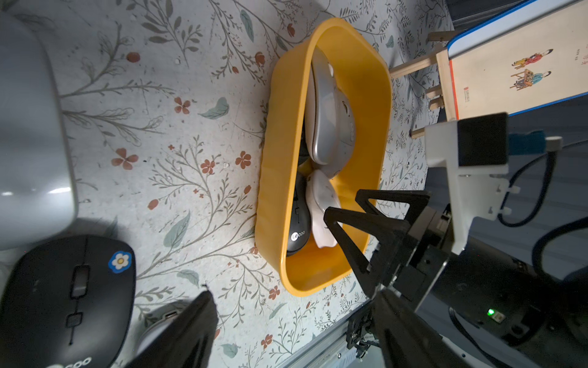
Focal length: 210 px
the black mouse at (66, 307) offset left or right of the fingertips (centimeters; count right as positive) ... -12.8
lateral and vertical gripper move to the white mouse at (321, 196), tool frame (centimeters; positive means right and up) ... (3.3, -2.9)
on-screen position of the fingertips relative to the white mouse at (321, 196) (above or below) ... below
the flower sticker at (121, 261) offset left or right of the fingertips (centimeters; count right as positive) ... -11.4
